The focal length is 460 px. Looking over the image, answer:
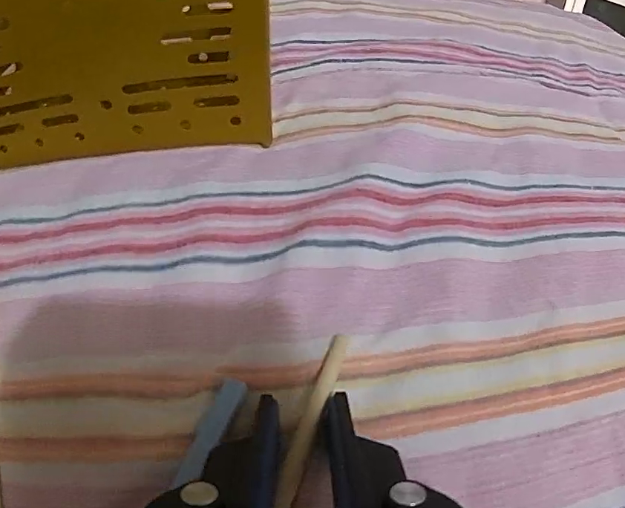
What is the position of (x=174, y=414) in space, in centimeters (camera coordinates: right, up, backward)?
(-3.9, -4.4, -11.8)

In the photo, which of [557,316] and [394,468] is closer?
[394,468]

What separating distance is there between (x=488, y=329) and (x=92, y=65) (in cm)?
18.4

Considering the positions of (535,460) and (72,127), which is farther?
(72,127)

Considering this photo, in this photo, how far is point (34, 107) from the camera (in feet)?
0.571

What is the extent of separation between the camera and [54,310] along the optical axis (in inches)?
5.41

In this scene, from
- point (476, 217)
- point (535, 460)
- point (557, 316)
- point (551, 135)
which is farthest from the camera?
point (551, 135)

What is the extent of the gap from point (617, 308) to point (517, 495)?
8.7 centimetres

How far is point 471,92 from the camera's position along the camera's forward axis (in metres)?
0.240

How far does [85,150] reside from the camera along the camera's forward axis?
194mm

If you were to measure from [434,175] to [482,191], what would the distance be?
21 mm

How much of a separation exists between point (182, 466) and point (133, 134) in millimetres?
147

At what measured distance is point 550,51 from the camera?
0.301m

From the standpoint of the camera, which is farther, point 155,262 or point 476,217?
point 476,217

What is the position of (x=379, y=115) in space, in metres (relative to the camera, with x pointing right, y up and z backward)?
(0.033, 0.068, -0.216)

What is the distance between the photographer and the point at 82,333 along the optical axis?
13.2cm

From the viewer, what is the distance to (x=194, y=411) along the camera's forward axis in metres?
0.119

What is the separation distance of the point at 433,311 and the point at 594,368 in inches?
2.44

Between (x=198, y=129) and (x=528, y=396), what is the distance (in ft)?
0.554

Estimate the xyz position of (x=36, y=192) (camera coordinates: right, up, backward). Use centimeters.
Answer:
(-12.2, 2.9, -17.6)

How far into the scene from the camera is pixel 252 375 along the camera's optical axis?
0.127m

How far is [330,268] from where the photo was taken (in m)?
0.153

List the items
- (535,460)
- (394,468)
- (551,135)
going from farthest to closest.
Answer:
1. (551,135)
2. (535,460)
3. (394,468)
